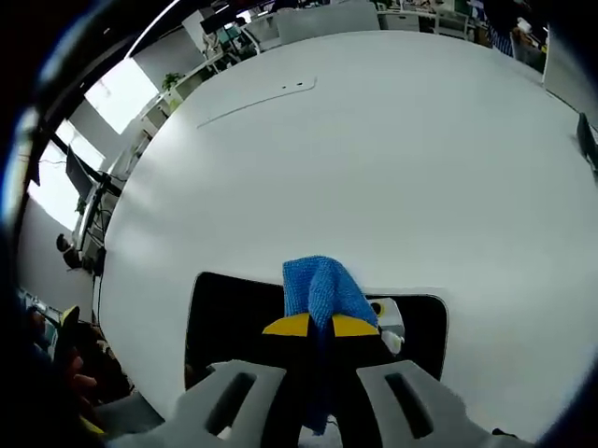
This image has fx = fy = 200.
closer to viewer the point at (422, 89) vs the point at (378, 265) ... point at (378, 265)
the point at (301, 165) distance to camera (millimeters) ... 197
the point at (200, 263) compared to the point at (350, 331), nearer ... point at (350, 331)
the point at (297, 79) distance from lens (millimeters) ... 302
depth at the point at (192, 105) (millimeters) ... 504
direct distance the point at (297, 79)–the point at (350, 331) (millimeters) ... 404
